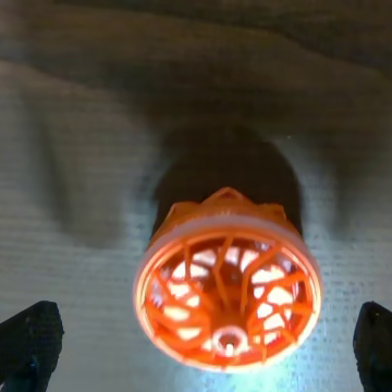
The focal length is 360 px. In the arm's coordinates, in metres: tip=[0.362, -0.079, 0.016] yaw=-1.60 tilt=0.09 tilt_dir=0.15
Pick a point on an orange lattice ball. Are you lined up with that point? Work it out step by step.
Orange lattice ball: at (228, 279)
Going straight down, the gripper lands at: (198, 321)
Gap right in the image ≈ 0.007 m
Gap up in the image ≈ 0.015 m
Image right, in the arm's axes = (cos(yaw), sin(yaw)) = (cos(-1.60), sin(-1.60)) = (-0.029, -1.000)
Image up, in the arm's axes = (-sin(yaw), cos(yaw)) = (1.000, -0.029)
Move = gap right * image right + gap up * image up = 0.007 * (-0.029, -1.000) + 0.015 * (1.000, -0.029) = (0.015, -0.007) m
Target = tip + move = (0.362, -0.079) + (0.015, -0.007) = (0.377, -0.086) m
Length of the move = sqrt(0.015^2 + (-0.007)^2) = 0.017 m
Lined up (within 0.02 m)? 0.017 < 0.02, so yes
